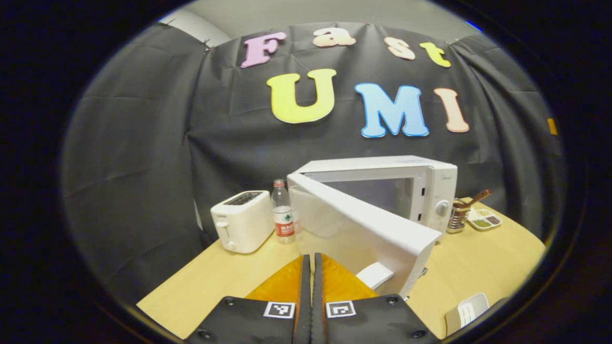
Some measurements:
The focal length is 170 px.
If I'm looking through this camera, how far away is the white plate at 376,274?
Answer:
0.100 m.
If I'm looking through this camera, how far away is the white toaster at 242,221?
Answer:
0.455 m.
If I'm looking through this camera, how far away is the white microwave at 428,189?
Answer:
0.350 m.
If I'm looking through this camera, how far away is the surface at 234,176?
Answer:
0.825 m.
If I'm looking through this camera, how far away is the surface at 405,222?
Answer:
0.116 m.
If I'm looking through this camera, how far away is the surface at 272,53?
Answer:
0.758 m.
